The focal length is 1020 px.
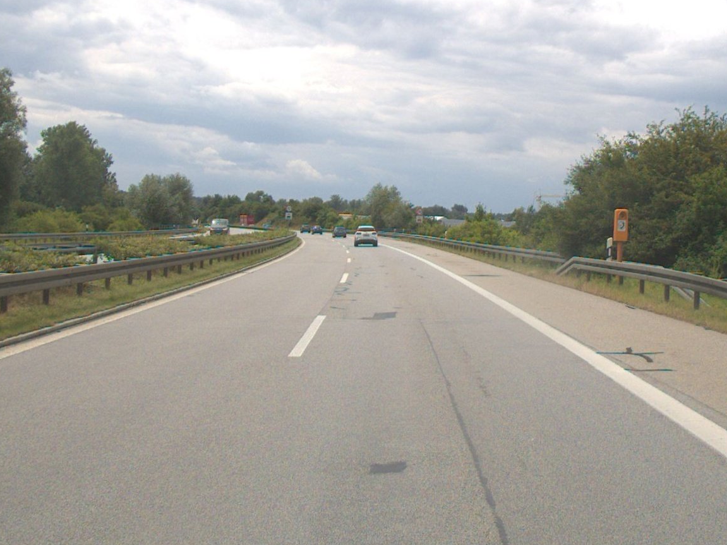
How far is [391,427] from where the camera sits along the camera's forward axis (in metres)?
8.15

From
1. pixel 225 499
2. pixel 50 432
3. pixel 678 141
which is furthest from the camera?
pixel 678 141

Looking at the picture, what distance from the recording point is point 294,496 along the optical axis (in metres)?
6.11

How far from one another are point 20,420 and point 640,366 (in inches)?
259

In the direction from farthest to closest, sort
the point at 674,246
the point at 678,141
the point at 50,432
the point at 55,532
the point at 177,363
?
1. the point at 678,141
2. the point at 674,246
3. the point at 177,363
4. the point at 50,432
5. the point at 55,532

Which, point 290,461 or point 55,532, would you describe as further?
point 290,461

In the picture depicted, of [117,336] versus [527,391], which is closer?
[527,391]

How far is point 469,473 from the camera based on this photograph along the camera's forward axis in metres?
6.57

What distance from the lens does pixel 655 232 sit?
30.2 metres

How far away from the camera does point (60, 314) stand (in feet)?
56.1

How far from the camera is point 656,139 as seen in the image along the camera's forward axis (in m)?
32.8

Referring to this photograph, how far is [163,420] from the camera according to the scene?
8481 mm

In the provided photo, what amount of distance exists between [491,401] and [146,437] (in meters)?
3.15

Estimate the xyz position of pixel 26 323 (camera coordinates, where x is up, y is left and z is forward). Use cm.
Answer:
(-72, 498, 1542)

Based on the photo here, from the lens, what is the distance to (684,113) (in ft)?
111

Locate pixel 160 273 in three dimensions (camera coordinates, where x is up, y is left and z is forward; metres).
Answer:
(-0.03, 5.71, 29.15)

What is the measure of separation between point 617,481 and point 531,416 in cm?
224

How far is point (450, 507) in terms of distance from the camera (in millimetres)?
5846

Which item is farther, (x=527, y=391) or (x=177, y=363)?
(x=177, y=363)

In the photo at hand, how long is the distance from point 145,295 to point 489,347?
1109 cm

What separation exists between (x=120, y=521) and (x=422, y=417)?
3.48 meters

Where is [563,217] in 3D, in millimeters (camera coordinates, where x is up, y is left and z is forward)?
(1722, -6596, 33342)

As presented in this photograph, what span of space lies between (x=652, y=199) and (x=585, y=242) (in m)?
2.94
